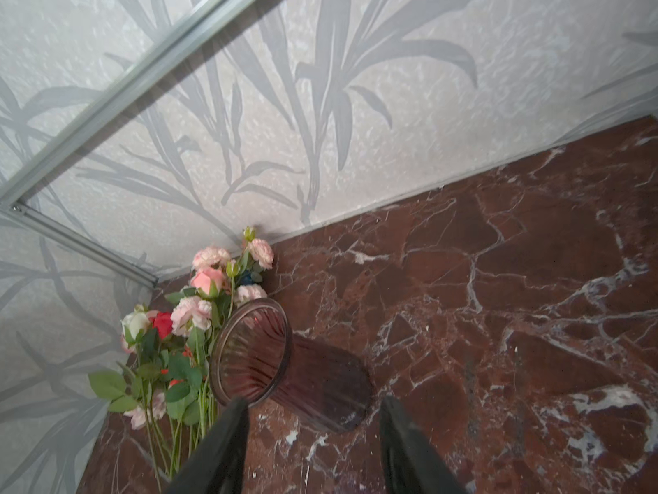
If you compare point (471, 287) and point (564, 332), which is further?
point (471, 287)

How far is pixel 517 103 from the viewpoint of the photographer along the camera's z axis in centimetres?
44.0

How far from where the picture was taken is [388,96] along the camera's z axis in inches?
17.14

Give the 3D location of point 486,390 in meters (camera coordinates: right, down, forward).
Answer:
(0.185, 0.159, 0.342)

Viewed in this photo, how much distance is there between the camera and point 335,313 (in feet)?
1.599

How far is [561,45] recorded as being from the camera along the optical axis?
383 mm

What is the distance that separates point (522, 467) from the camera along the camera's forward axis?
0.297 meters

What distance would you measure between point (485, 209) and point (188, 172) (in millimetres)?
552

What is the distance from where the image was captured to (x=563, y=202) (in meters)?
0.412

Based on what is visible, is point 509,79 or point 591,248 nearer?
point 591,248

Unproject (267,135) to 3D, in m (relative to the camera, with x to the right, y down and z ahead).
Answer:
(-0.111, -0.185, 0.489)

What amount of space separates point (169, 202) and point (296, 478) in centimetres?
56.7

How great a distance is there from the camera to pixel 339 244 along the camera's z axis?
1.851 feet

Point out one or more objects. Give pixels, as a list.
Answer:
- dark red vase (267,355)

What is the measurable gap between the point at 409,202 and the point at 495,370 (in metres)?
0.292

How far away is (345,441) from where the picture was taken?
379mm

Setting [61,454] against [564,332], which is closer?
[564,332]

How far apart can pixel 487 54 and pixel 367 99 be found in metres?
0.163
